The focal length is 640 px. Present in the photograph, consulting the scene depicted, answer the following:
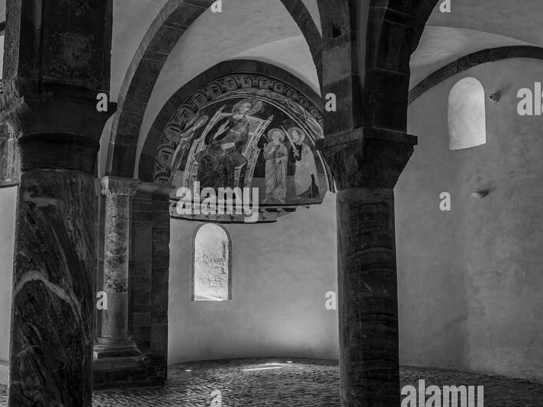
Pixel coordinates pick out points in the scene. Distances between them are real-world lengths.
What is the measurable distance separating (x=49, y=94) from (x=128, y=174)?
702cm

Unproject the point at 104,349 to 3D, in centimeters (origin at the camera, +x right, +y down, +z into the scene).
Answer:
(-272, 238, 1006)

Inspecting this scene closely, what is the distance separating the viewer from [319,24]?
22.4 feet

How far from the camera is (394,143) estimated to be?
5.95 metres

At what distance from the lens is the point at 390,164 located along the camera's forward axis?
595 cm

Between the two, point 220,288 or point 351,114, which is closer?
point 351,114

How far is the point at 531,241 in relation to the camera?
11.7 m

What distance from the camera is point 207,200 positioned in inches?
574

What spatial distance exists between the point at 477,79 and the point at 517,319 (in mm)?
4652

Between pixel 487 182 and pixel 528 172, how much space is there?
83 centimetres

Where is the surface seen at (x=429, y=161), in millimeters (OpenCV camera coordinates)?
(3269, -849, 13649)

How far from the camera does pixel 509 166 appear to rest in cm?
1218

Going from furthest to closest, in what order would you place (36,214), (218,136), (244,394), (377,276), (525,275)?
(218,136)
(525,275)
(244,394)
(377,276)
(36,214)

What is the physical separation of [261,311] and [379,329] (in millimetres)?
9929

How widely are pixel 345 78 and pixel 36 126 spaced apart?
315 centimetres

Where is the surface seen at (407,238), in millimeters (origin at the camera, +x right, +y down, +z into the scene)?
(2890, 757, 13889)

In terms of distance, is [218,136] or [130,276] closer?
[130,276]

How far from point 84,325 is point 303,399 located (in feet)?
20.2

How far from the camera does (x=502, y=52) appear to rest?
480 inches

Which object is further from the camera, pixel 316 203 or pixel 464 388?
pixel 316 203

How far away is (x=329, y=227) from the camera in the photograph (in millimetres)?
15455

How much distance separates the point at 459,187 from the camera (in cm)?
1304

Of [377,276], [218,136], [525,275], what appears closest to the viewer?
[377,276]
